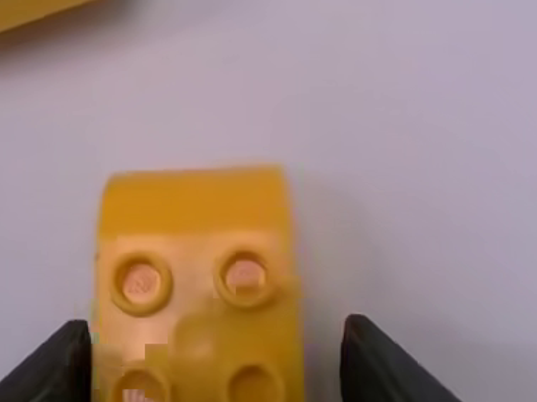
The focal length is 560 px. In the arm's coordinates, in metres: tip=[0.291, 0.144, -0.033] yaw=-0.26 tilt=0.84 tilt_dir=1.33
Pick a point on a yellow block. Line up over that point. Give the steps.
Yellow block: pixel (195, 351)
Spot straight below the gripper: (218, 350)
Offset right in the picture ≈ -0.003 m
Offset up in the picture ≈ -0.001 m
Picture right, in the arm's axes = (cos(yaw), sin(yaw)) = (cos(-0.26), sin(-0.26)) = (0.966, -0.257)
Picture up, in the arm's axes = (-sin(yaw), cos(yaw)) = (0.257, 0.966)
Move = offset right × picture right + offset up × picture up = -0.003 × (0.966, -0.257) + (-0.001) × (0.257, 0.966) = (-0.003, 0.000) m
Goal = tip + move = (0.291, 0.144) + (-0.003, 0.000) = (0.288, 0.144) m
Distance to move = √((-0.003)² + 0.000²) = 0.003 m
Lined up to begin with (within 0.02 m)? 0.003 < 0.02, so yes
